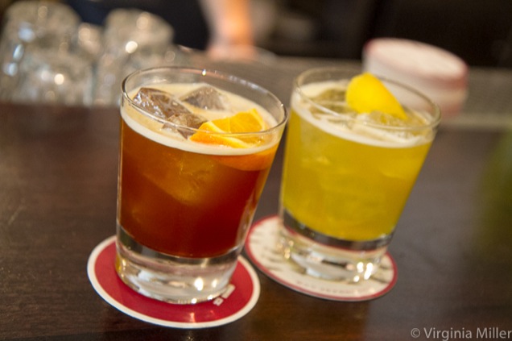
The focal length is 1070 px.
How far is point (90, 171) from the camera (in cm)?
64.1
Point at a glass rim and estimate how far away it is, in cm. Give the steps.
Position in the image: (219, 77)
Edge pixels: (121, 85), (286, 111)
Span in pixels = sqrt((286 - 121)^2 + (111 - 85)^2) = 167 px
Physical span ≈ 8.8 cm
Depth = focal length * physical span / span in pixels = 1070 * 8.8 / 167 = 56.4 cm
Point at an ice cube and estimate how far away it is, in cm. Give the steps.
Position in the image: (169, 110)
Edge pixels: (138, 91), (198, 127)
Span in pixels = sqrt((198 - 138)^2 + (127 - 91)^2) = 70 px
Physical span ≈ 3.3 cm
Depth = focal length * physical span / span in pixels = 1070 * 3.3 / 70 = 50.4 cm
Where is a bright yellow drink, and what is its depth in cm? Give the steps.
Position in the image: (348, 169)
Edge pixels: (323, 277), (373, 76)
Span in pixels = sqrt((373 - 323)^2 + (277 - 76)^2) = 207 px
Physical span ≈ 11.1 cm
Depth = focal length * physical span / span in pixels = 1070 * 11.1 / 207 = 57.4 cm
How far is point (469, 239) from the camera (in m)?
0.658
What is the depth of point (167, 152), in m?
0.494
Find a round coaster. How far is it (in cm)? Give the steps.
Position in the image: (171, 311)
Edge pixels: (90, 280), (253, 306)
Span in pixels = sqrt((253 - 90)^2 + (306 - 280)^2) = 165 px
Physical span ≈ 8.2 cm
Depth = focal length * physical span / span in pixels = 1070 * 8.2 / 165 = 53.2 cm
